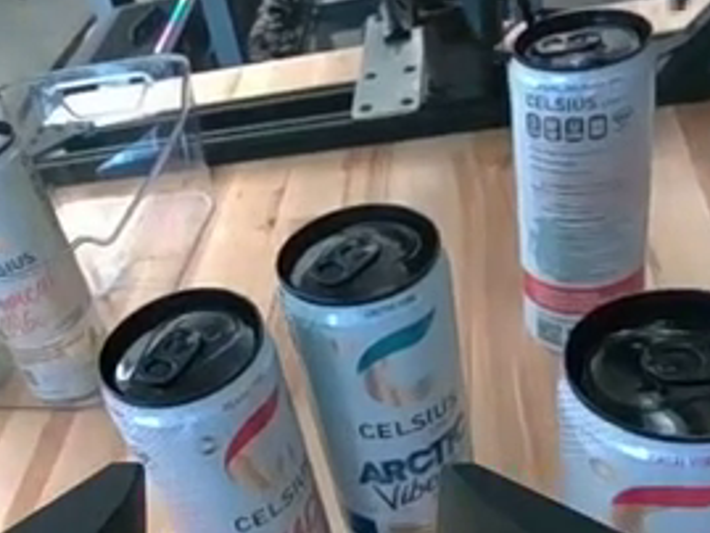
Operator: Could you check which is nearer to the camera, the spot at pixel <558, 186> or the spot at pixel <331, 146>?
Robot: the spot at pixel <558, 186>
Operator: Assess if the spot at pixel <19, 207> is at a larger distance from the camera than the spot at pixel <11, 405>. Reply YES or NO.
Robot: NO
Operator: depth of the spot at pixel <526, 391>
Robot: 0.437 metres
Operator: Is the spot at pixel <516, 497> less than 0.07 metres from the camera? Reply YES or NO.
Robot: NO
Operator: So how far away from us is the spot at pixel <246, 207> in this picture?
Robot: 0.627 metres
